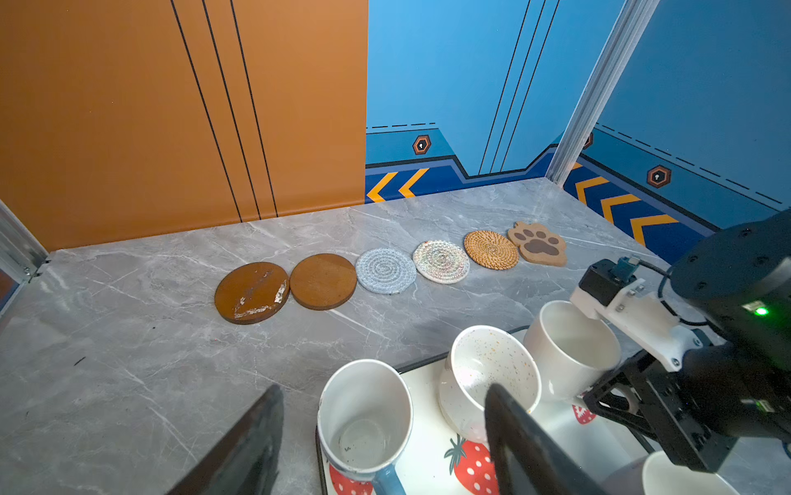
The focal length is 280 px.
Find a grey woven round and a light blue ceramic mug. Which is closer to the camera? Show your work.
Grey woven round: at (385, 267), depth ≈ 49.6 cm
Light blue ceramic mug: at (366, 399), depth ≈ 29.7 cm
Depths: 29.7 < 49.6
Closer: light blue ceramic mug
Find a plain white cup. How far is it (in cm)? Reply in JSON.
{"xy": [487, 358], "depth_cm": 33.9}
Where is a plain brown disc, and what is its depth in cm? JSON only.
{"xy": [251, 294], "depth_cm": 42.7}
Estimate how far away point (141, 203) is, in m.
0.508
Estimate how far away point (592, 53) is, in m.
0.648
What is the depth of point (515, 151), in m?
0.749
